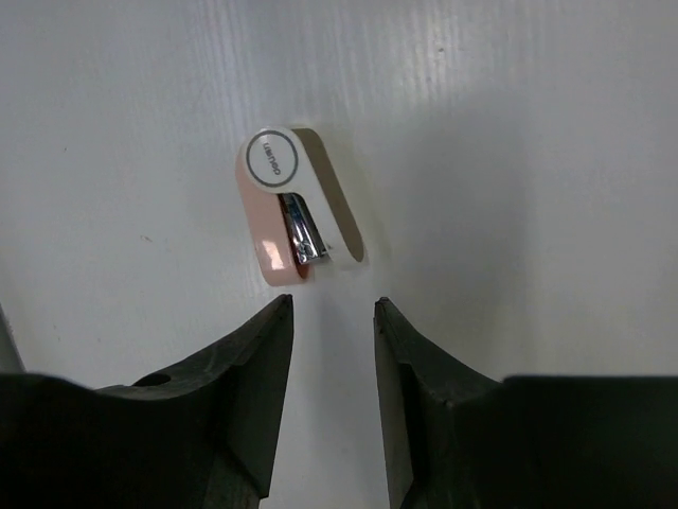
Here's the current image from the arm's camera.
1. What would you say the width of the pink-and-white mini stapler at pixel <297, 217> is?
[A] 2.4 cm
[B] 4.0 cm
[B]
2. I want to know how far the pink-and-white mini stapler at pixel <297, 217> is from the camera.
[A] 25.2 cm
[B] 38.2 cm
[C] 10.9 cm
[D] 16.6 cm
[D]
